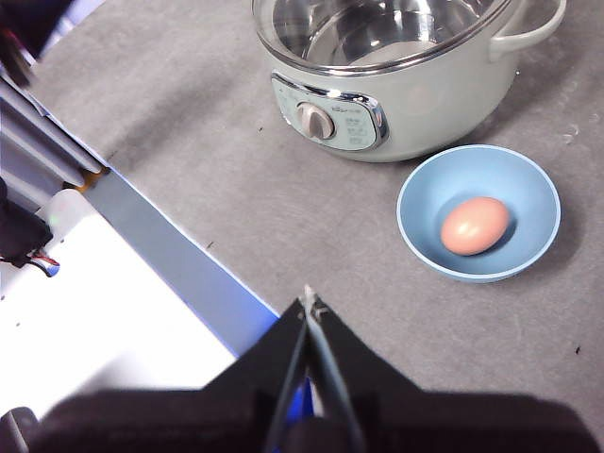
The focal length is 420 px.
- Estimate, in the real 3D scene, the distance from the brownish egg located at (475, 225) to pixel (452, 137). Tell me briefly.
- Taking depth into account, the brownish egg located at (475, 225) and pixel (452, 137) are 91 millimetres apart.
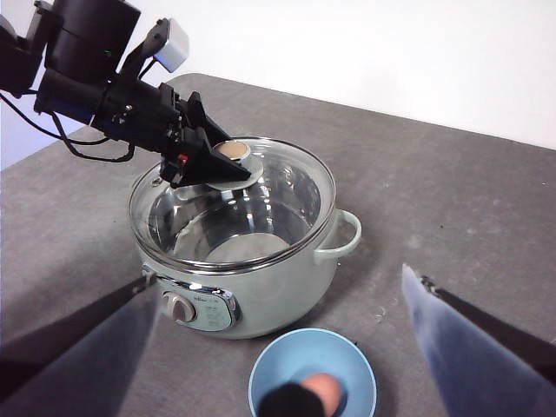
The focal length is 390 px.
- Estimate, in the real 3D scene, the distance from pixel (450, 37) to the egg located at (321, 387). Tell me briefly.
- Taking depth into account, pixel (450, 37) and the egg located at (321, 387) are 618 millimetres apart.
